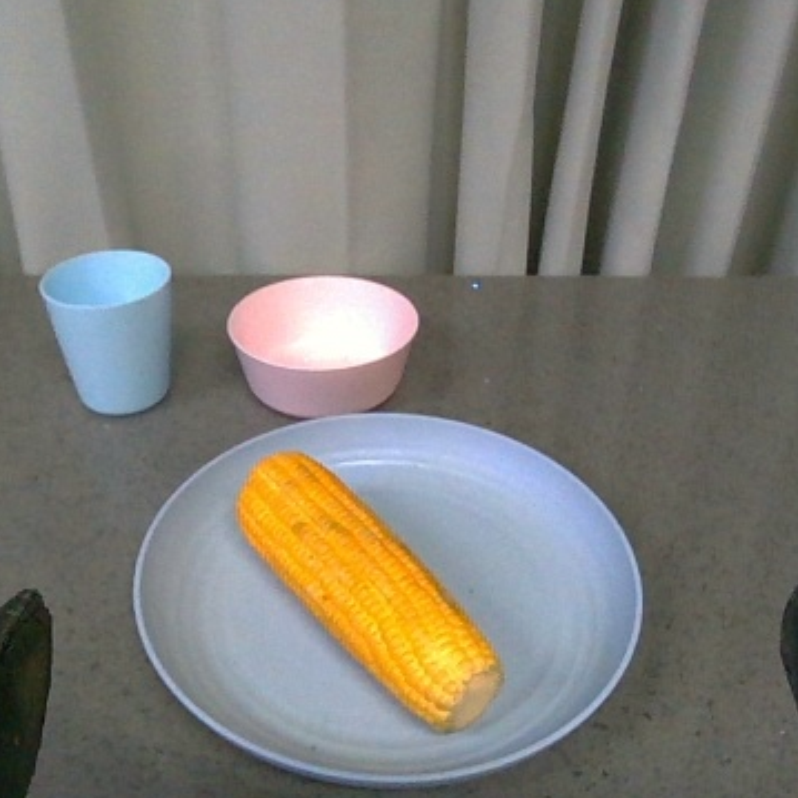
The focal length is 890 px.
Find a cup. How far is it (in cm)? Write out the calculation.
Pixel: (114, 341)
Opposite edges: (105, 252), (105, 414)
Size in the image = 414 - 252 = 162 px
Real size ≈ 10.2 cm
Distance = focal length · real size / size in the image = 890 · 10.2 / 162 = 56.0 cm
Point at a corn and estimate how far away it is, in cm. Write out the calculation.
Pixel: (327, 545)
Opposite edges: (327, 630), (408, 550)
Size in the image = √((408 - 327)² + (630 - 550)²) = 114 px
Real size ≈ 4.7 cm
Distance = focal length · real size / size in the image = 890 · 4.7 / 114 = 36.7 cm
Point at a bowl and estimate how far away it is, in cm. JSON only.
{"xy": [323, 341], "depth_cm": 60.1}
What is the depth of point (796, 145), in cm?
68.8
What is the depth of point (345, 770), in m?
0.324
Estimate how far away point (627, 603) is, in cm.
38.1
